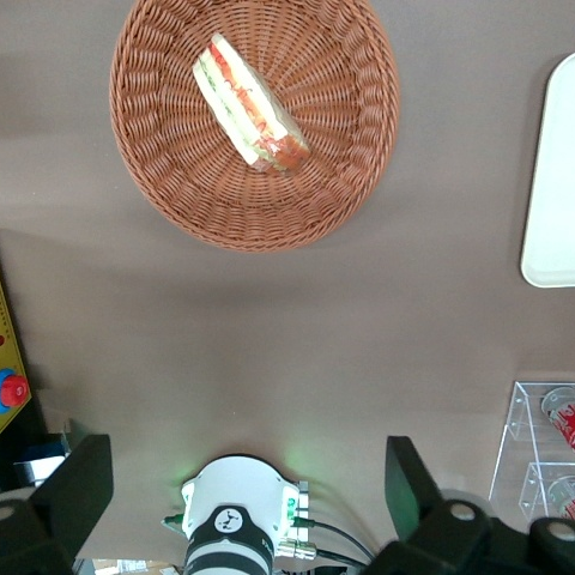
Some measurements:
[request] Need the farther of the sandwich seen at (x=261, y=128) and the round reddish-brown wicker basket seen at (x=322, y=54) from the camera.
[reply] The round reddish-brown wicker basket is further away.
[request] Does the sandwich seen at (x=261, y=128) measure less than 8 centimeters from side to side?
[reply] Yes.
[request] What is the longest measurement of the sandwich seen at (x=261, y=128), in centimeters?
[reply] 15.3 centimeters.
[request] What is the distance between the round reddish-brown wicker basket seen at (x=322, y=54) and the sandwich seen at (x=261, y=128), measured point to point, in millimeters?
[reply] approx 138 millimeters
